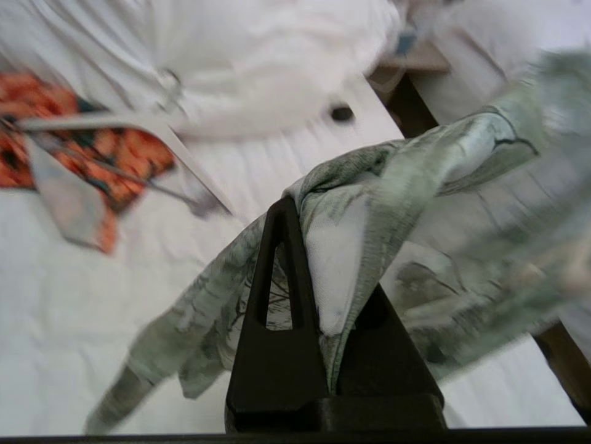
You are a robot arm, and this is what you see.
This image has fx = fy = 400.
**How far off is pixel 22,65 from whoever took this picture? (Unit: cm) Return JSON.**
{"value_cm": 78.3}

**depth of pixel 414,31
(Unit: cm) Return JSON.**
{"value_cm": 151.6}

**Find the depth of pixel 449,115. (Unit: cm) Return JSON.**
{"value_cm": 160.1}

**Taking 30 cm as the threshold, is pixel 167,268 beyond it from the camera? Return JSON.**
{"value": true}

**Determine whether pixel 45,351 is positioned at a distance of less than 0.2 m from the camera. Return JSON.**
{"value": false}

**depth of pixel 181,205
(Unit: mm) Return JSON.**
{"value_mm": 755}

